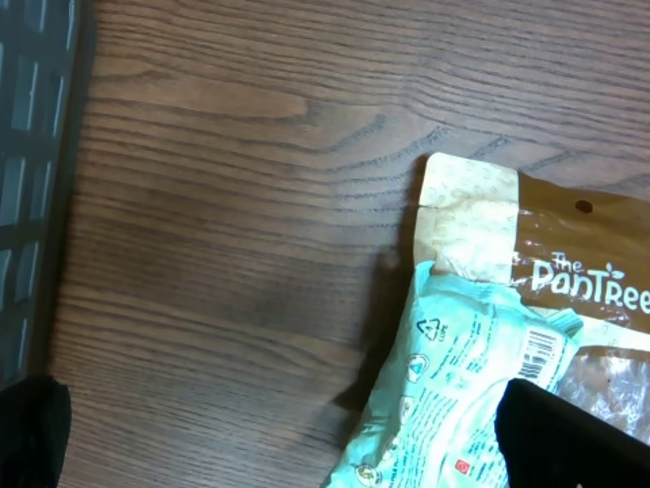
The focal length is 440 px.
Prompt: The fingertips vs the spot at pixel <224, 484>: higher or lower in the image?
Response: Higher.

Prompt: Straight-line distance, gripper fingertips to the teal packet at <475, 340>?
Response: Approximately 118 millimeters.

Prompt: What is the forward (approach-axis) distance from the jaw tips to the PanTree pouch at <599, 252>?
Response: Approximately 103 millimeters.

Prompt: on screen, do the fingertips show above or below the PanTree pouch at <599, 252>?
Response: Below.

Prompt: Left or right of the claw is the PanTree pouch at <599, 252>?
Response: Right.

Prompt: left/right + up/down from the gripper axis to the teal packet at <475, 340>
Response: 83 millimeters right and 42 millimeters down.

